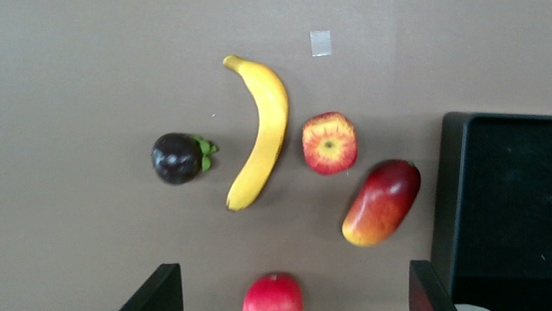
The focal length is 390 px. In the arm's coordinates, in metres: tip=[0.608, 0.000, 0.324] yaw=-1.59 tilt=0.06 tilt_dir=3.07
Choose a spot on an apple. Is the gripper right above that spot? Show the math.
Apple: pixel (274, 300)
Where the gripper would land: (314, 145)
Error right in the image ≈ -0.052 m
Error up in the image ≈ -0.190 m
Image right, in the arm's axes = (cos(yaw), sin(yaw)) = (cos(-1.59), sin(-1.59)) = (-0.019, -1.000)
Image up, in the arm's axes = (-sin(yaw), cos(yaw)) = (1.000, -0.019)
Move = error right × image right + error up × image up = -0.052 × (-0.019, -1.000) + (-0.190) × (1.000, -0.019) = (-0.189, 0.056) m
Target = tip + move = (0.608, 0.000) + (-0.189, 0.056) = (0.419, 0.056) m
Distance to move = √((-0.189)² + 0.056²) = 0.197 m
Lined up (within 0.02 m)? 0.197 ≥ 0.02, so no
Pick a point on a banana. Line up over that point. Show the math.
Banana: pixel (265, 85)
Where the gripper would land: (314, 145)
Error right in the image ≈ -0.057 m
Error up in the image ≈ 0.066 m
Image right, in the arm's axes = (cos(yaw), sin(yaw)) = (cos(-1.59), sin(-1.59)) = (-0.019, -1.000)
Image up, in the arm's axes = (-sin(yaw), cos(yaw)) = (1.000, -0.019)
Move = error right × image right + error up × image up = -0.057 × (-0.019, -1.000) + 0.066 × (1.000, -0.019) = (0.067, 0.056) m
Target = tip + move = (0.608, 0.000) + (0.067, 0.056) = (0.675, 0.056) m
Distance to move = √(0.067² + 0.056²) = 0.087 m
Lined up already (within 0.02 m)? 0.087 ≥ 0.02, so no
